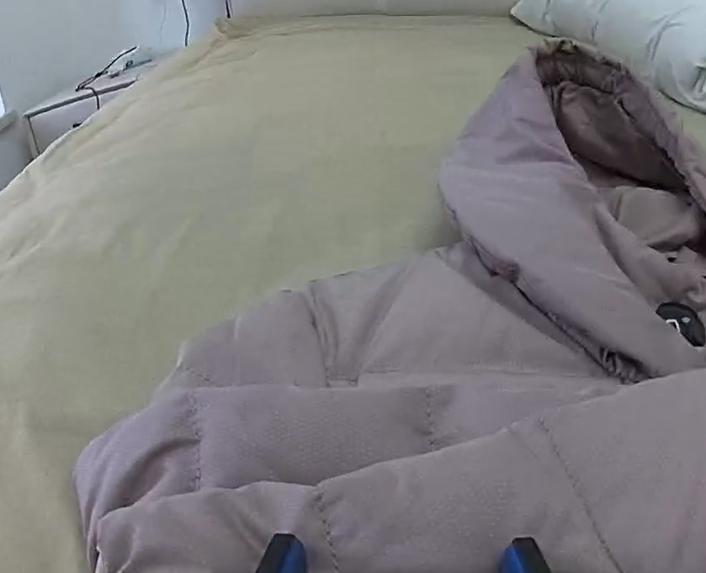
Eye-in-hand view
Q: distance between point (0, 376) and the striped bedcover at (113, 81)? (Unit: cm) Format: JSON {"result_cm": null}
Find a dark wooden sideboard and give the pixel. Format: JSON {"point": null}
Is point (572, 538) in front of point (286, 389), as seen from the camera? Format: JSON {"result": true}
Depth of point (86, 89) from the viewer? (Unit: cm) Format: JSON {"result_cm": 147.4}
